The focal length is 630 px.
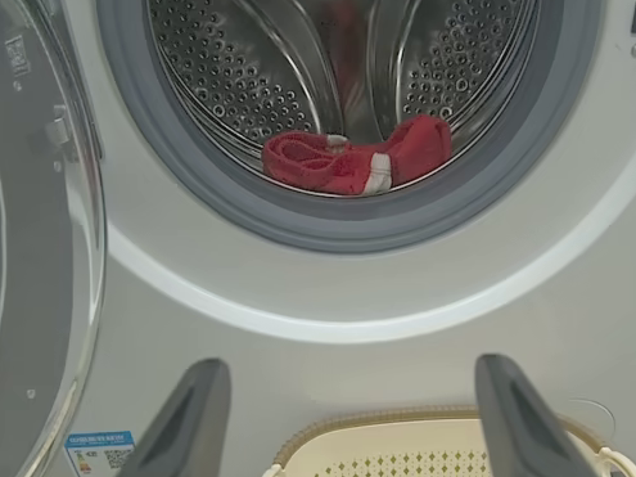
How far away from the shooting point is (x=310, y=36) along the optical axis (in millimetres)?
737

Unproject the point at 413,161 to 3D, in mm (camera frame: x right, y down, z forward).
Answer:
(76, -62, 517)

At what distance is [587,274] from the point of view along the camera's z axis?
1.543ft

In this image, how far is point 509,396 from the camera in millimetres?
87

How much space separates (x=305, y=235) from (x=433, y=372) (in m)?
0.157

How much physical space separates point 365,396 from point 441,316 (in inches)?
3.73

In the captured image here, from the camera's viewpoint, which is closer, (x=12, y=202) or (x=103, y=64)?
(x=12, y=202)

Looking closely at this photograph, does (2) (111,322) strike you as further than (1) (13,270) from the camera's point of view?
Yes

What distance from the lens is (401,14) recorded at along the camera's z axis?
0.683m

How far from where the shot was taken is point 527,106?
43.1 centimetres

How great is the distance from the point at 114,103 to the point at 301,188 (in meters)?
0.168

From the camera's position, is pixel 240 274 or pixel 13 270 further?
pixel 240 274

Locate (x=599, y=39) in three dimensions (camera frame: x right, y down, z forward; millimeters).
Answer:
(181, -129, 408)

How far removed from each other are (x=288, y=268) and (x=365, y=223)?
6.9cm

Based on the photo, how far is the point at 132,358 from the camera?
500 millimetres

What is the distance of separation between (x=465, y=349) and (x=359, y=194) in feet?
0.491

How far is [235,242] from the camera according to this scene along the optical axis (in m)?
0.476

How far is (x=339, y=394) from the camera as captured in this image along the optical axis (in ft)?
1.713

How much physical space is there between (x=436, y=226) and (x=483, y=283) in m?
0.064

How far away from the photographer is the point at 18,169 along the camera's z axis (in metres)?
0.294

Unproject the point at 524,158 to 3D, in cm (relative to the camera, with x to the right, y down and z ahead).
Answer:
(14.3, -5.5, 44.0)
